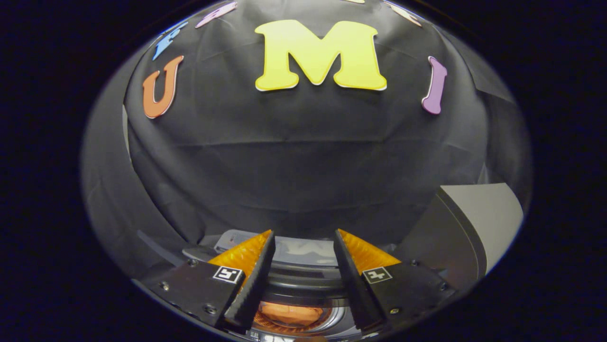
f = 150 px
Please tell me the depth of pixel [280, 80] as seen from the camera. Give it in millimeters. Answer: 330mm
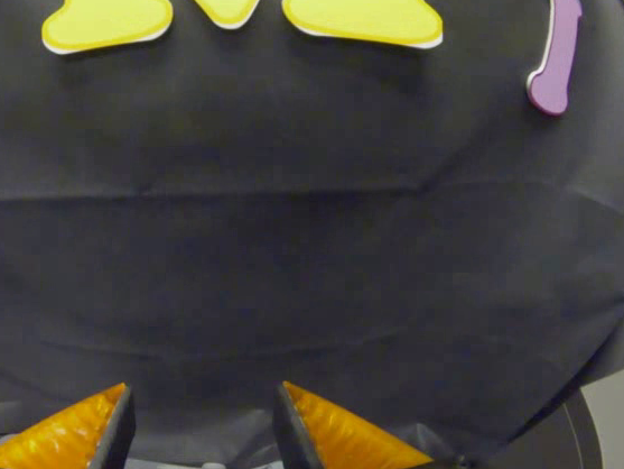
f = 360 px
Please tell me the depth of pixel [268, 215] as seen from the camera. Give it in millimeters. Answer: 378mm
